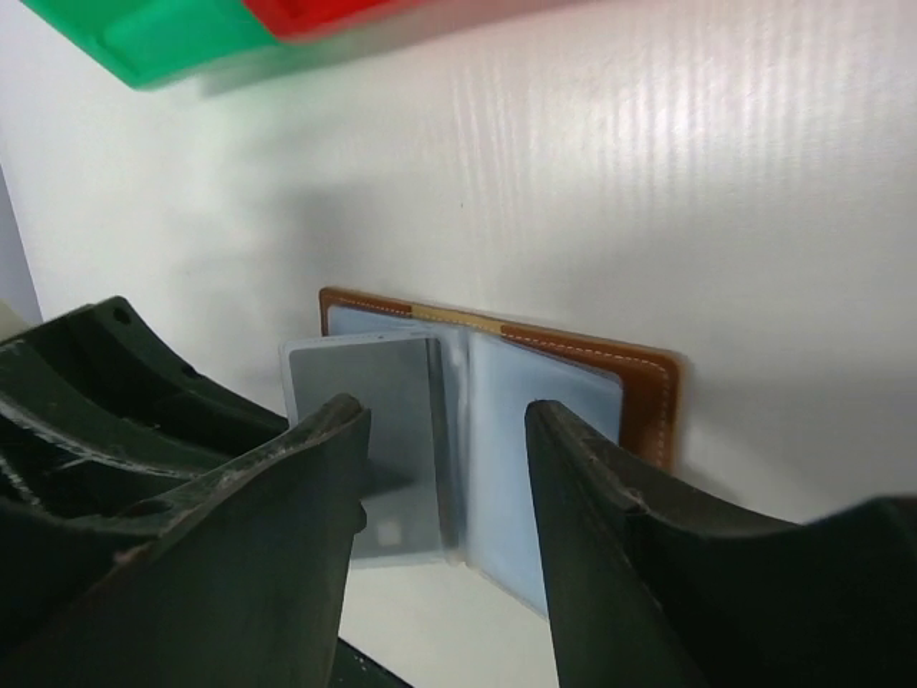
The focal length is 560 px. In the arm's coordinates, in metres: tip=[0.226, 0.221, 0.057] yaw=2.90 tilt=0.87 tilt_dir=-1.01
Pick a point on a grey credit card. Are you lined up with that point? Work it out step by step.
Grey credit card: at (387, 369)
Going straight down, the gripper lands at: (530, 369)
Error right in the image ≈ -0.051 m
Error up in the image ≈ -0.009 m
Image right, in the arm's axes = (cos(yaw), sin(yaw)) = (cos(2.90), sin(2.90)) = (-0.971, 0.239)
Image up, in the arm's axes = (-sin(yaw), cos(yaw)) = (-0.239, -0.971)
Move = error right × image right + error up × image up = -0.051 × (-0.971, 0.239) + (-0.009) × (-0.239, -0.971) = (0.052, -0.003) m
Goal = tip + move = (0.226, 0.221) + (0.052, -0.003) = (0.278, 0.218) m
Distance to move = √(0.052² + (-0.003)²) = 0.052 m
Lined up (within 0.02 m)? 0.052 ≥ 0.02, so no
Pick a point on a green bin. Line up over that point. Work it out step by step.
Green bin: at (148, 42)
Going straight down, the gripper lands at: (530, 369)
Error right in the image ≈ -0.163 m
Error up in the image ≈ 0.108 m
Image right, in the arm's axes = (cos(yaw), sin(yaw)) = (cos(2.90), sin(2.90)) = (-0.971, 0.239)
Image up, in the arm's axes = (-sin(yaw), cos(yaw)) = (-0.239, -0.971)
Move = error right × image right + error up × image up = -0.163 × (-0.971, 0.239) + 0.108 × (-0.239, -0.971) = (0.132, -0.144) m
Goal = tip + move = (0.226, 0.221) + (0.132, -0.144) = (0.358, 0.077) m
Distance to move = √(0.132² + (-0.144)²) = 0.195 m
Already lined up (within 0.02 m)? 0.195 ≥ 0.02, so no
